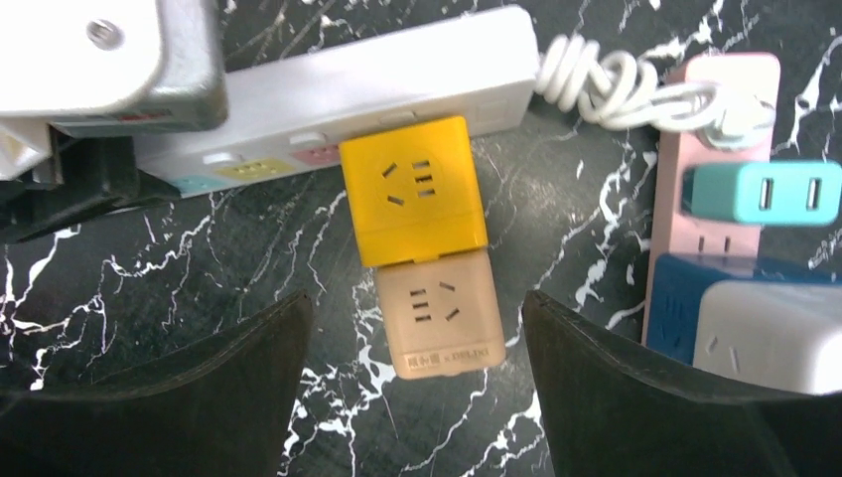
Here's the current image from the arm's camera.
(1) Suppose the blue plug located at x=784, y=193 is pushed on its right side, camera view. Does it slide toward the yellow cube socket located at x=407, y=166?
A. yes B. no
Solution: A.
(2) Starting above the blue plug, does the gripper need to move left in the image to reach the yellow cube socket?
A. no B. yes
Solution: B.
